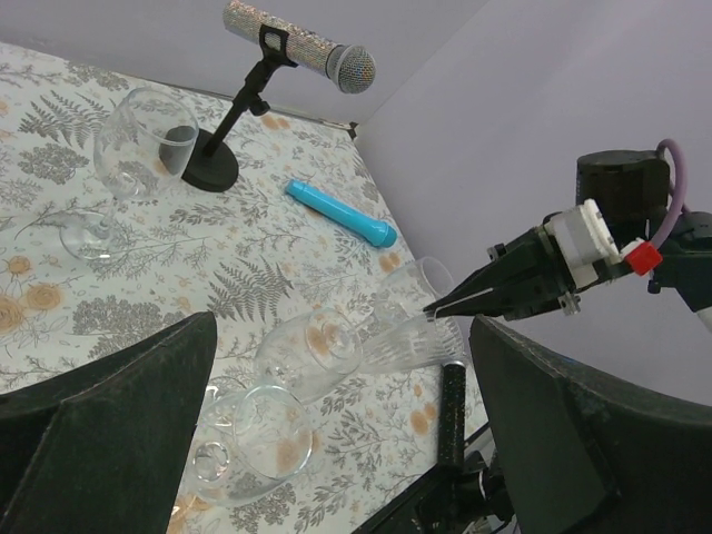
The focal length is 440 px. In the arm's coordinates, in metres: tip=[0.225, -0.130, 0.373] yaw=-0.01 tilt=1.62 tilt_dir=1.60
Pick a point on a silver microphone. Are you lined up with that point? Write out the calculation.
Silver microphone: at (347, 66)
Where the gripper would land if lowered vertically: (62, 520)
Error right in the image ≈ 0.044 m
Error up in the image ≈ 0.389 m
Image right, in the arm's axes = (cos(yaw), sin(yaw)) = (cos(-0.01), sin(-0.01)) = (1.000, -0.010)
Image up, in the arm's axes = (-sin(yaw), cos(yaw)) = (0.010, 1.000)
Move = error right × image right + error up × image up = 0.044 × (1.000, -0.010) + 0.389 × (0.010, 1.000) = (0.048, 0.389) m
Goal = tip + move = (0.225, -0.130) + (0.048, 0.389) = (0.273, 0.259) m
Length of the move = √(0.048² + 0.389²) = 0.392 m
Lined up (within 0.02 m)? 0.392 ≥ 0.02, so no
